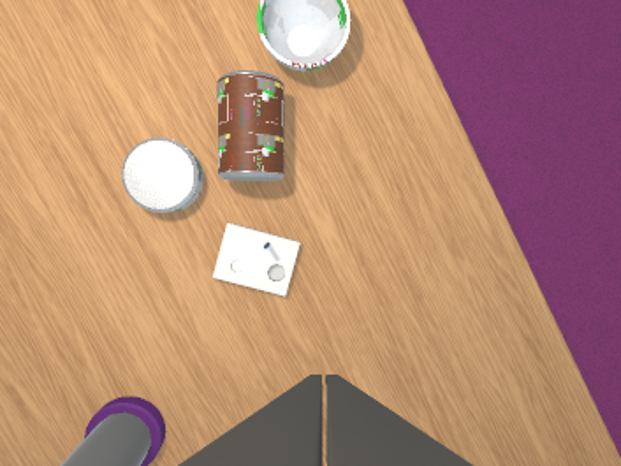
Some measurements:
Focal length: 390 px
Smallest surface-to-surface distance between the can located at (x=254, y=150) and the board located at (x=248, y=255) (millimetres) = 52
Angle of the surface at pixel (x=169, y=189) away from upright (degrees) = 90
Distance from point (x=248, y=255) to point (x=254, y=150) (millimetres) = 133
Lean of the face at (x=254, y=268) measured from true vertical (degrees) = 90
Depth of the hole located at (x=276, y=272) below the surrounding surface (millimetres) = 10
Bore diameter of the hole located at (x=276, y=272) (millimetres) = 22
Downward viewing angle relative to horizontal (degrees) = 86
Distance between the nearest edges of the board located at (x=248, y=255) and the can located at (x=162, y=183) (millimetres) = 48
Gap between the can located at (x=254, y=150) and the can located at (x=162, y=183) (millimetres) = 25
